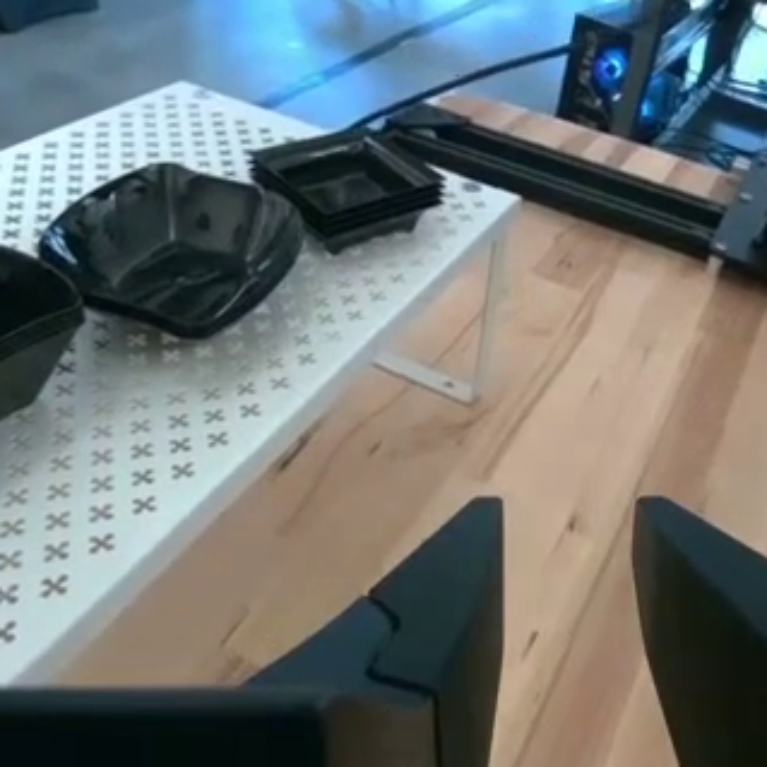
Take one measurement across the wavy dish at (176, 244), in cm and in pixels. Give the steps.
Actual span ≈ 8.4 cm
Edge pixels: (66, 209), (280, 283)
Span in the image = √((280 − 66)² + (283 − 209)²) = 226 px
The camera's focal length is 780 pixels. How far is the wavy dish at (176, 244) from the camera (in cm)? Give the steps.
Distance from the camera = focal length × actual span ÷ span in the image = 780 × 8.4 ÷ 226 = 29.0 cm
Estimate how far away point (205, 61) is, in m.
2.813
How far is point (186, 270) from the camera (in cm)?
29.9
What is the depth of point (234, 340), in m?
0.284
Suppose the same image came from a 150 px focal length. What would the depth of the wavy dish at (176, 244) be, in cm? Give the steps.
Distance from the camera = focal length × actual span ÷ span in the image = 150 × 8.4 ÷ 226 = 5.6 cm
